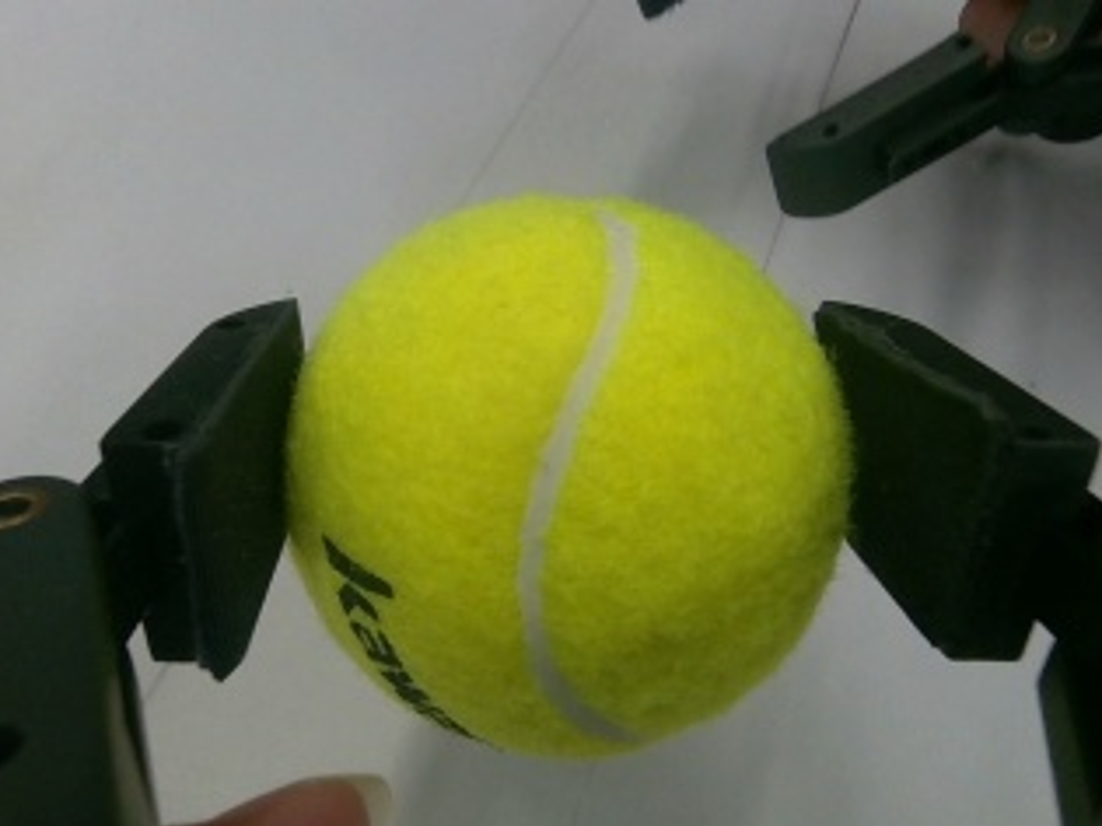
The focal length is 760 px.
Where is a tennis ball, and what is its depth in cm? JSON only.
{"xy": [564, 498], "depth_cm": 7.2}
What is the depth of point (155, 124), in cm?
24.5
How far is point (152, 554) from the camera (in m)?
0.076
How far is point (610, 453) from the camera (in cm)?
7.1
